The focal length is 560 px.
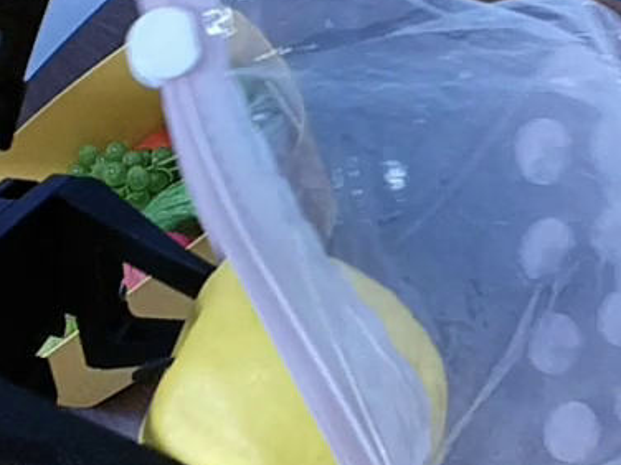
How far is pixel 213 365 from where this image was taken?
4.33 inches

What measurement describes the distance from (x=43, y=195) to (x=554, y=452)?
11.73 inches

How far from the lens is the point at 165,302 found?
337mm

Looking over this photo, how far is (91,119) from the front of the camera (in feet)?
1.479

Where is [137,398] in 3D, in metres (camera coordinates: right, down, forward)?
(-0.138, 0.127, 0.413)

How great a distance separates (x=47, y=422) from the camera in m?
0.100

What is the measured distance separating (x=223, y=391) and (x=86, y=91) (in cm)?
39.3

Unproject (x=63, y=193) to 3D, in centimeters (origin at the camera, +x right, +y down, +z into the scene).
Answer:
(-7.7, -1.2, 16.3)

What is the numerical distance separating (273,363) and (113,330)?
3.72 inches

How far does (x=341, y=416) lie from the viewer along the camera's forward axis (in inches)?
3.45

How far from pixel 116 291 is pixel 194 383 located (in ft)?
0.264

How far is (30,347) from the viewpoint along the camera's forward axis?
0.156 m

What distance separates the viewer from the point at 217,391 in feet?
0.352

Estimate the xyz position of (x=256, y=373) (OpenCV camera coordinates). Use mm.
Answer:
(-11, 27, 107)

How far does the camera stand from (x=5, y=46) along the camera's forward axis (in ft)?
0.374

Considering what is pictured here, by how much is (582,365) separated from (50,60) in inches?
27.98

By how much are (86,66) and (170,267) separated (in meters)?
0.571

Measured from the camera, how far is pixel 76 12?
705 mm
